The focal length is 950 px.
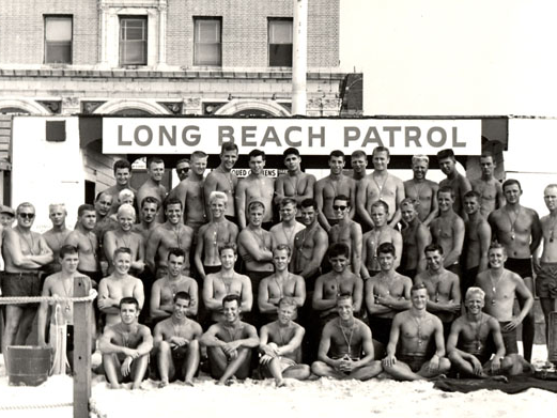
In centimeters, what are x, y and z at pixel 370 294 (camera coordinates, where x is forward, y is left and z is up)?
(953, -93, -86)

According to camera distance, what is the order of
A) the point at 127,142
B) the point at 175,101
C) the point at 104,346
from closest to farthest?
the point at 104,346 < the point at 127,142 < the point at 175,101

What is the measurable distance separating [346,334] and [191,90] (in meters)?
23.3

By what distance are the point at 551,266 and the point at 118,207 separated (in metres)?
4.76

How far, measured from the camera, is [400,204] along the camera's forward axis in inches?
400

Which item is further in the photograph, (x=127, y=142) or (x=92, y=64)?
(x=92, y=64)

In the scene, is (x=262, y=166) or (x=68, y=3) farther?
(x=68, y=3)

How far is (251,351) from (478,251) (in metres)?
2.77

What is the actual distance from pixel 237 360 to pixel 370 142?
16.3 ft

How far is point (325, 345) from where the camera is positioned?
9130 millimetres

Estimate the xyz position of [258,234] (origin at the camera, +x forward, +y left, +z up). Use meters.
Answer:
(9.93, 0.21, -0.27)

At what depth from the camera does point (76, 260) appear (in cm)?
948

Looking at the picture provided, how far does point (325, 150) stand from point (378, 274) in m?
3.65

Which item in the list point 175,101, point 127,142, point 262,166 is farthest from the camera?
point 175,101

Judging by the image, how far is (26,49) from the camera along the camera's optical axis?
32.4 meters

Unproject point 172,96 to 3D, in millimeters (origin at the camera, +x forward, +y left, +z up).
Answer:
(31587, 3501, 3717)

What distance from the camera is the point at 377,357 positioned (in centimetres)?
932

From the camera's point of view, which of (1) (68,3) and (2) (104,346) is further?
(1) (68,3)

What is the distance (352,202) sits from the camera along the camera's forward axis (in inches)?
414

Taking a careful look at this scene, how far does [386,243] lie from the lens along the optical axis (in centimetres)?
961

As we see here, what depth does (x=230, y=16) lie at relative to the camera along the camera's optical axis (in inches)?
1275

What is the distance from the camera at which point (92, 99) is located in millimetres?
31552

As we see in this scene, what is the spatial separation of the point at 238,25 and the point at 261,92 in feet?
8.72
